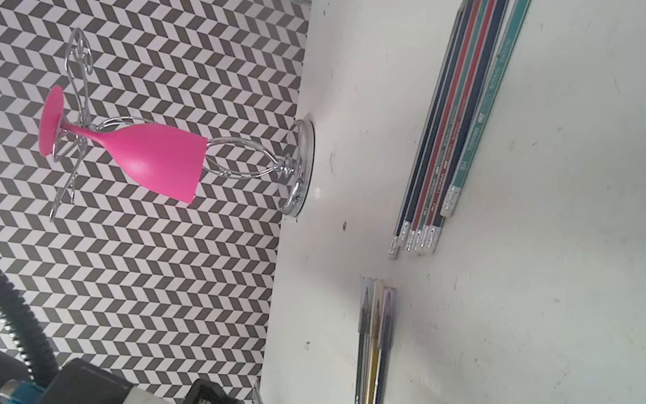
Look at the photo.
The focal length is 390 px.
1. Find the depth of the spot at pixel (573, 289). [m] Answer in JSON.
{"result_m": 0.17}
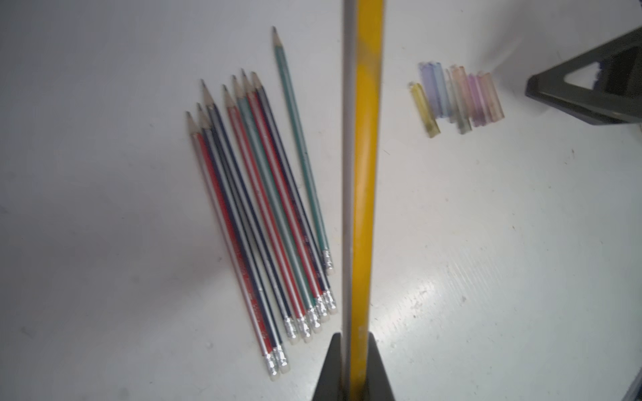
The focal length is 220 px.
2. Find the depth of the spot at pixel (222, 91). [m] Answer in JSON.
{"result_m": 0.17}
